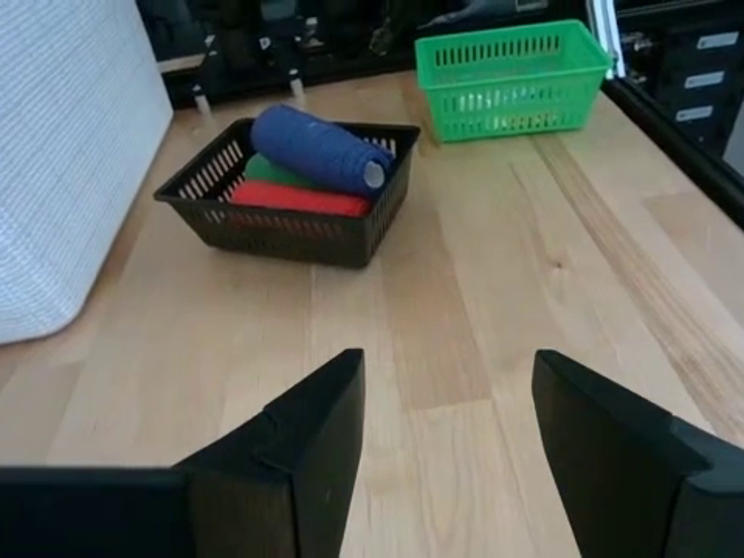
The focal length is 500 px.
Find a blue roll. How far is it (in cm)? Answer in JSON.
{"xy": [303, 141], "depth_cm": 33.5}
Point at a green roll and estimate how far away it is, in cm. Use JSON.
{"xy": [261, 169], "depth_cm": 37.2}
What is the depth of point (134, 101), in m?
0.45
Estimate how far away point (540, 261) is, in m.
0.32
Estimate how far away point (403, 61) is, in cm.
55.6
